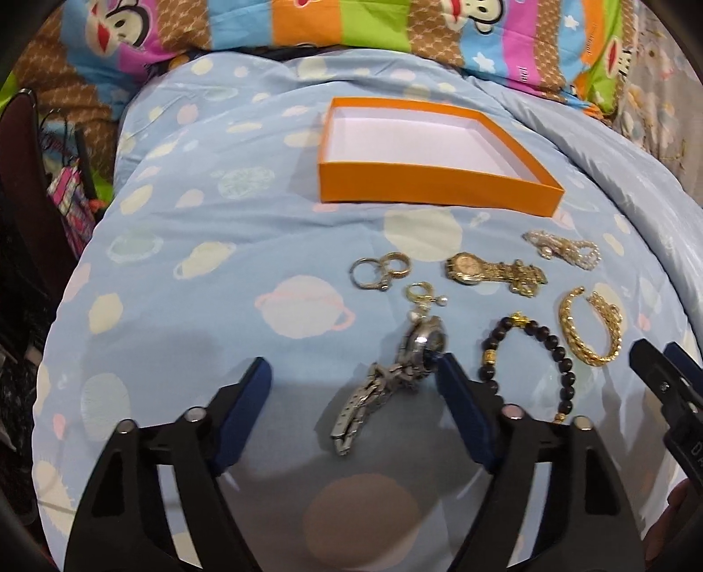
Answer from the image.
The distance from the camera to pixel <219, 419> is 68 mm.
The distance from the camera to pixel <393, 355> is 123 mm.
The distance from the camera to pixel <429, 442> is 98 mm.
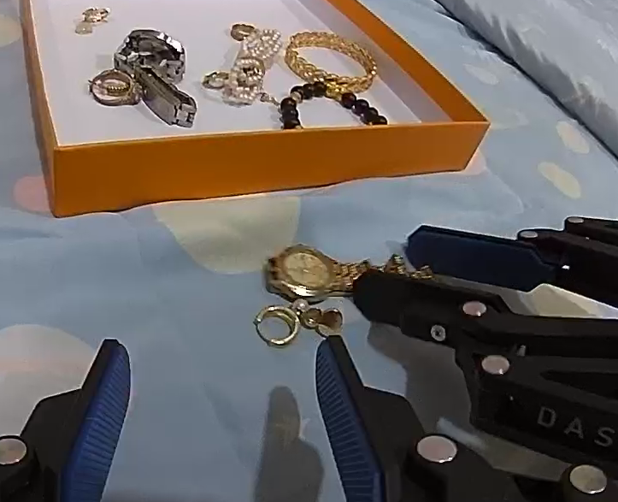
The distance from the camera to pixel <331, 122> is 261 mm.
The distance from the camera to pixel <379, 383> is 168 mm.
The distance from the camera to pixel <48, 406> is 87 mm.
